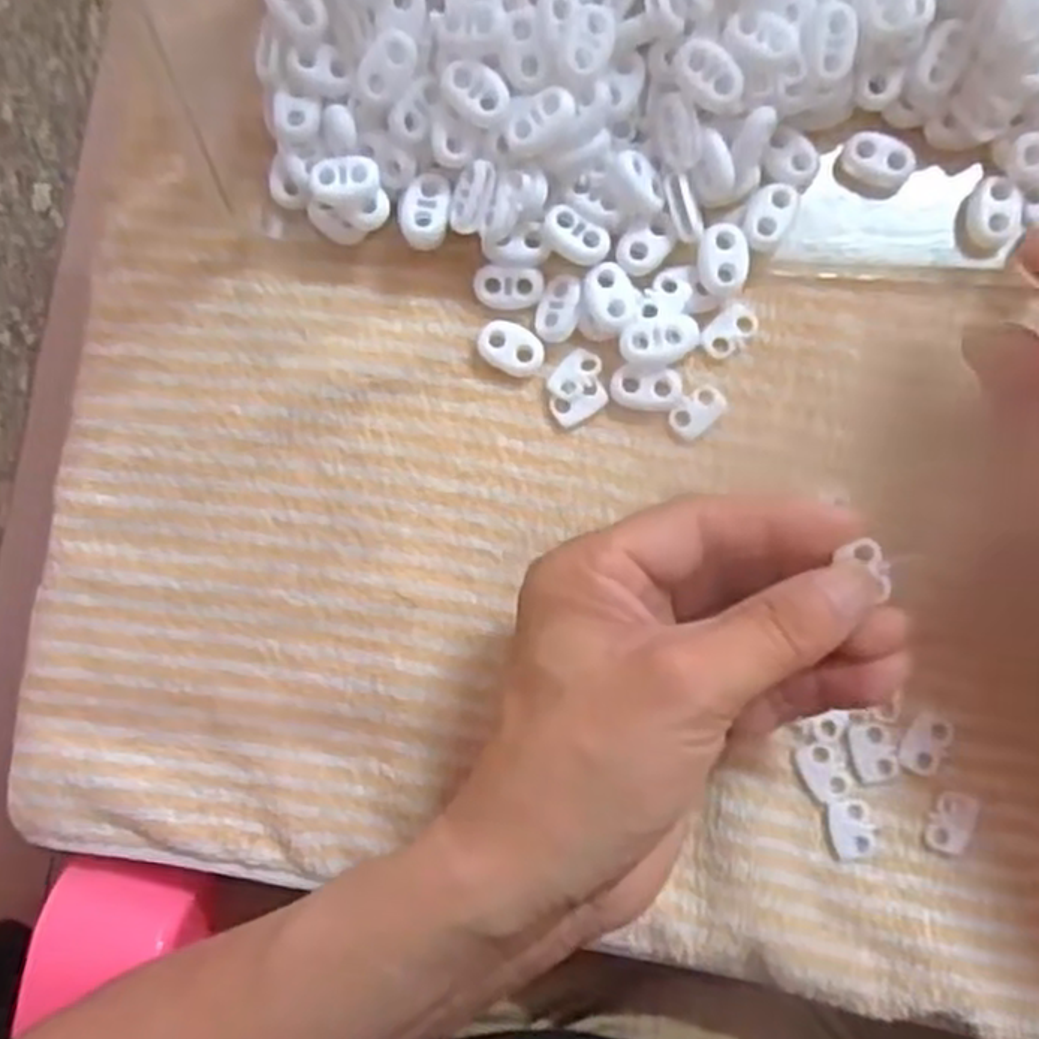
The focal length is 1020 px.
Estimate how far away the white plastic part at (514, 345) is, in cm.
33.5
